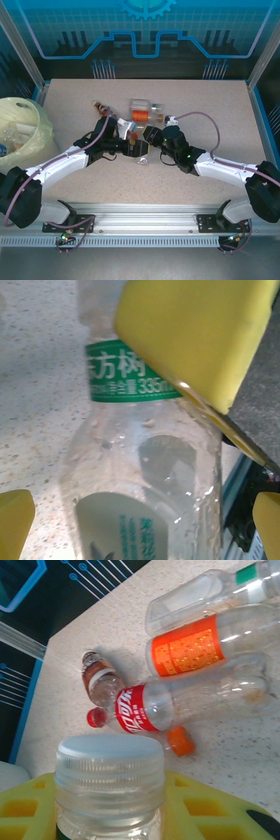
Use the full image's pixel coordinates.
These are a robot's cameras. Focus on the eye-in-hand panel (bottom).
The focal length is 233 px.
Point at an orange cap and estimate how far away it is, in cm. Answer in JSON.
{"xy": [180, 741], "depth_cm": 23.9}
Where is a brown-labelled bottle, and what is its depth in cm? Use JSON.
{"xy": [103, 677], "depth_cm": 33.5}
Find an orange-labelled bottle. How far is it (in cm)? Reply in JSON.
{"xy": [195, 644], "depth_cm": 23.8}
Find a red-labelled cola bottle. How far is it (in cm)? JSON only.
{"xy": [153, 706], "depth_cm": 25.3}
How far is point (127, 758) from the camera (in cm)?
6.4
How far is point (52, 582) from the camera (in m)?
0.559
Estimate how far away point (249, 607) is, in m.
0.222
